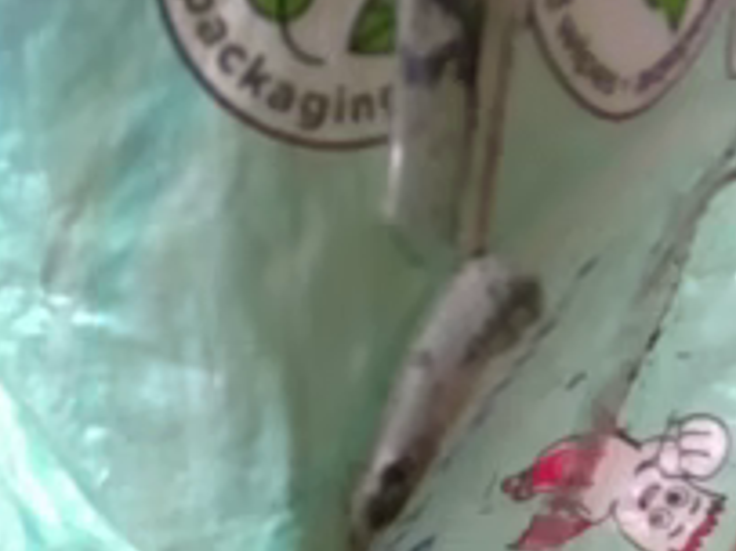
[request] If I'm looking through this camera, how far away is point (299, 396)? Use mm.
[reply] 60 millimeters
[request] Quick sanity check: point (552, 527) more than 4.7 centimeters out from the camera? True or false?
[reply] true
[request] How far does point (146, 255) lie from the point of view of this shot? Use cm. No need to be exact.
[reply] 6 centimeters
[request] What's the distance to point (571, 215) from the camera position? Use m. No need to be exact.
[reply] 0.08 meters
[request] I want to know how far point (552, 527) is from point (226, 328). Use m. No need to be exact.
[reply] 0.06 meters
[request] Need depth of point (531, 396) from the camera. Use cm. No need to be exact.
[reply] 10 centimeters
